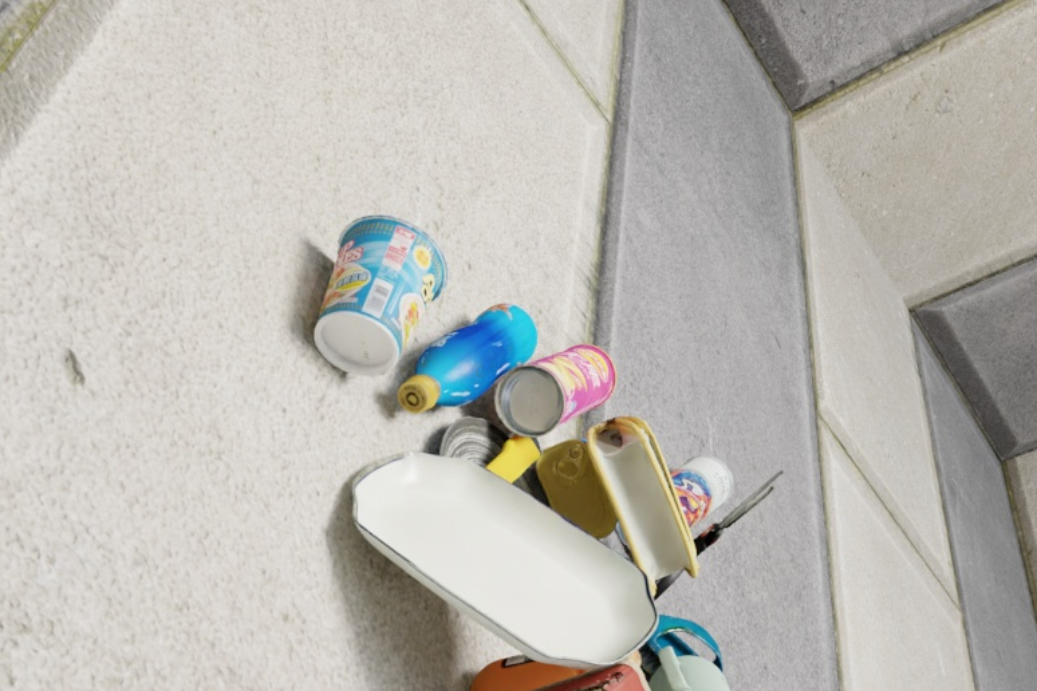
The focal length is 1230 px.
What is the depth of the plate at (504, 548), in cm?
97.0
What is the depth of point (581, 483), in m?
1.200
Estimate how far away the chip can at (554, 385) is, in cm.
123.3
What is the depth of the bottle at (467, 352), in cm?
113.3
